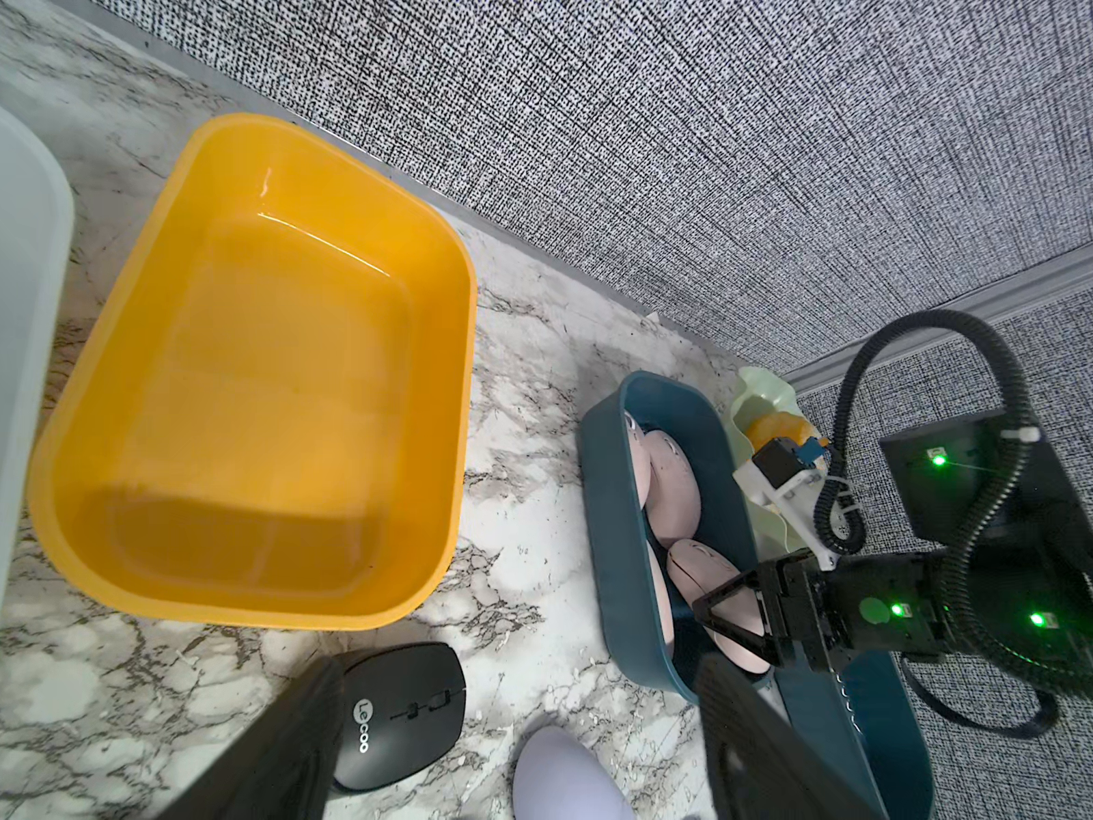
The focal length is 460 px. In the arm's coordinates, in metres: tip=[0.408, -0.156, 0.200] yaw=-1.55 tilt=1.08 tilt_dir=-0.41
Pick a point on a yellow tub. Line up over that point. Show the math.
Yellow tub: at (248, 456)
Spot straight below the gripper: (283, 668)
Offset right in the image ≈ -0.038 m
Offset up in the image ≈ 0.094 m
Image right, in the arm's axes = (cos(yaw), sin(yaw)) = (cos(-1.55), sin(-1.55)) = (0.021, -1.000)
Image up, in the arm's axes = (-sin(yaw), cos(yaw)) = (1.000, 0.021)
Move = offset right × image right + offset up × image up = -0.038 × (0.021, -1.000) + 0.094 × (1.000, 0.021) = (0.093, 0.040) m
Goal = tip + move = (0.408, -0.156) + (0.093, 0.040) = (0.501, -0.116) m
Distance to move = √(0.093² + 0.040²) = 0.101 m
Lined up to begin with (within 0.02 m)? 0.101 ≥ 0.02, so no
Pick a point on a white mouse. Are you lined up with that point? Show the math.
White mouse: at (672, 505)
Spot straight below the gripper: (283, 668)
Offset right in the image ≈ 0.286 m
Offset up in the image ≈ 0.118 m
Image right, in the arm's axes = (cos(yaw), sin(yaw)) = (cos(-1.55), sin(-1.55)) = (0.021, -1.000)
Image up, in the arm's axes = (-sin(yaw), cos(yaw)) = (1.000, 0.021)
Move = offset right × image right + offset up × image up = 0.286 × (0.021, -1.000) + 0.118 × (1.000, 0.021) = (0.124, -0.284) m
Goal = tip + move = (0.408, -0.156) + (0.124, -0.284) = (0.532, -0.440) m
Distance to move = √(0.124² + (-0.284)²) = 0.310 m
Lined up (within 0.02 m)? 0.310 ≥ 0.02, so no
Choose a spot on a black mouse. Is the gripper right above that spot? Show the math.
Black mouse: at (404, 685)
Spot straight below the gripper: (283, 668)
Offset right in the image ≈ 0.052 m
Offset up in the image ≈ -0.007 m
Image right, in the arm's axes = (cos(yaw), sin(yaw)) = (cos(-1.55), sin(-1.55)) = (0.021, -1.000)
Image up, in the arm's axes = (-sin(yaw), cos(yaw)) = (1.000, 0.021)
Move = offset right × image right + offset up × image up = 0.052 × (0.021, -1.000) + (-0.007) × (1.000, 0.021) = (-0.006, -0.052) m
Goal = tip + move = (0.408, -0.156) + (-0.006, -0.052) = (0.402, -0.208) m
Distance to move = √((-0.006)² + (-0.052)²) = 0.052 m
Lined up (within 0.02 m)? 0.052 ≥ 0.02, so no
